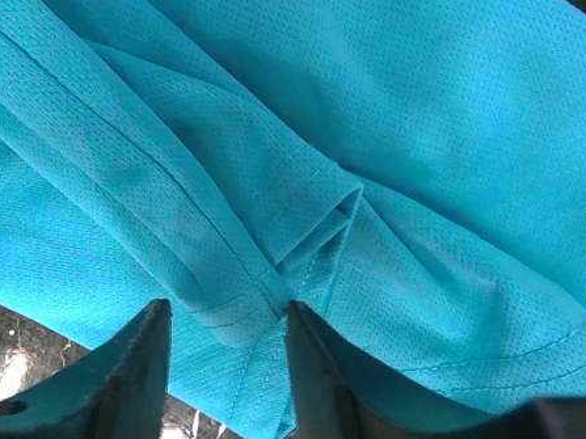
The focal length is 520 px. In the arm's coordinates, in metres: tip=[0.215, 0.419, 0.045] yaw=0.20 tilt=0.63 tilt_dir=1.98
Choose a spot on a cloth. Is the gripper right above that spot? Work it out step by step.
Cloth: at (79, 122)
Going straight down, the gripper lands at: (228, 308)
Offset right in the image ≈ -0.034 m
Offset up in the image ≈ 0.055 m
Image right, in the arm's axes = (cos(yaw), sin(yaw)) = (cos(0.20), sin(0.20)) = (0.980, 0.199)
Image up, in the arm's axes = (-sin(yaw), cos(yaw)) = (-0.199, 0.980)
Move = offset right × image right + offset up × image up = -0.034 × (0.980, 0.199) + 0.055 × (-0.199, 0.980) = (-0.044, 0.047) m
Goal = tip + move = (0.215, 0.419) + (-0.044, 0.047) = (0.171, 0.466) m
Distance to move = √((-0.044)² + 0.047²) = 0.064 m
Lined up (within 0.02 m)? 0.064 ≥ 0.02, so no
